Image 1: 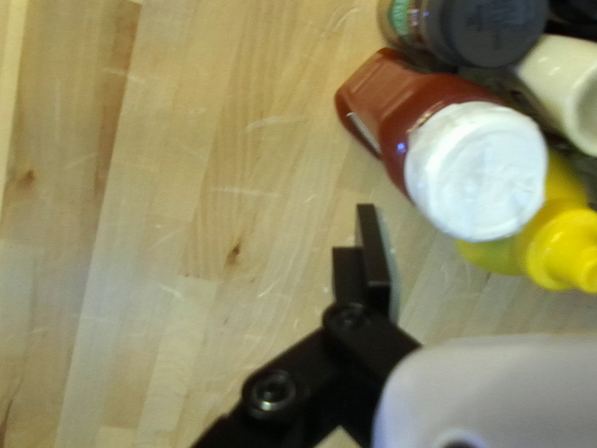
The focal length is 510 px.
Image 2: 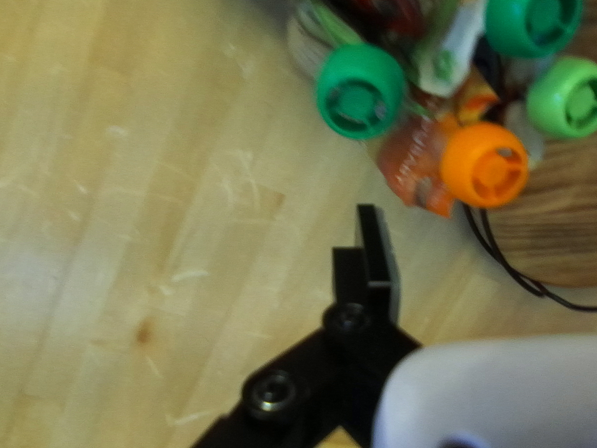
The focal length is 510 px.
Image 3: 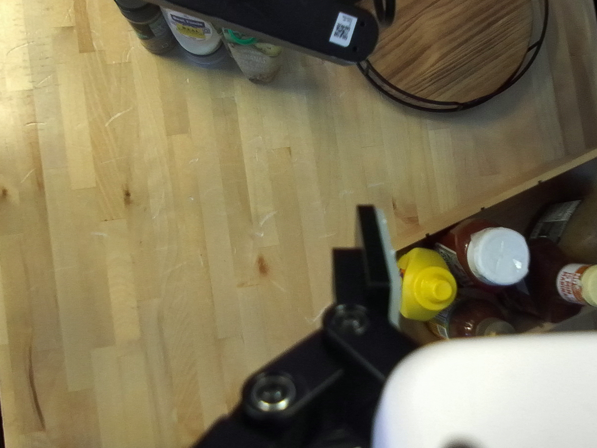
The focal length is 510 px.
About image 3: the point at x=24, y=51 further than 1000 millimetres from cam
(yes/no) No
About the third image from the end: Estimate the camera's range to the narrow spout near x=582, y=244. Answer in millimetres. 209
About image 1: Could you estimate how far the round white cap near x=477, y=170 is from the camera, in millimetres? 187
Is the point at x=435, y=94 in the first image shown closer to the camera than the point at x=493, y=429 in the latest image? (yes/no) No
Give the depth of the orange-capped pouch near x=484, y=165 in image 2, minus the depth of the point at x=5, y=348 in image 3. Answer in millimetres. -389
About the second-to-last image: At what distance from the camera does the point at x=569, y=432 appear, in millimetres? 71
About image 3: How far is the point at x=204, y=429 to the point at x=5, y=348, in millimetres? 238
